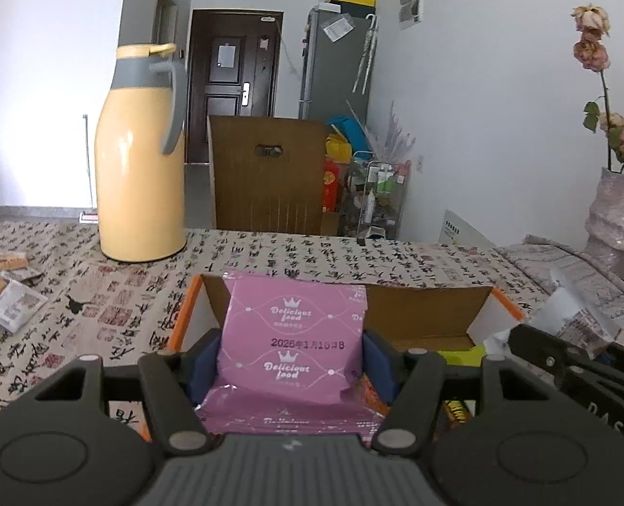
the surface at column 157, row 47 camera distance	1.3 ft
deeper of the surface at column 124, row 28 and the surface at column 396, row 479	the surface at column 124, row 28
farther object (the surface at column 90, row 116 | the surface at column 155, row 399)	the surface at column 90, row 116
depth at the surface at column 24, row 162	7.2 ft
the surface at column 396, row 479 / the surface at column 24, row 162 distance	10.9 ft
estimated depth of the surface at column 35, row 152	7.1 ft
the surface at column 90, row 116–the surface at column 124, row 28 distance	2.4 ft
